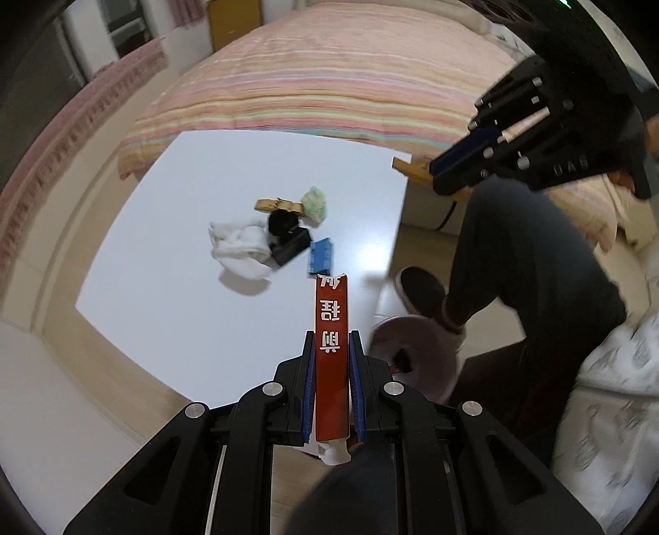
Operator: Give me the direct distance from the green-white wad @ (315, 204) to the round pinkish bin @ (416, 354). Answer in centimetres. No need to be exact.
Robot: ~53 cm
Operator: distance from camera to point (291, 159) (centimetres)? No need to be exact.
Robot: ~29 cm
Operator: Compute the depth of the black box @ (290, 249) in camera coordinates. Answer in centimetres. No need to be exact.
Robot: ~23 cm
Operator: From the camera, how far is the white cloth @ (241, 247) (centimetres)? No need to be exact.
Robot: ~21 cm
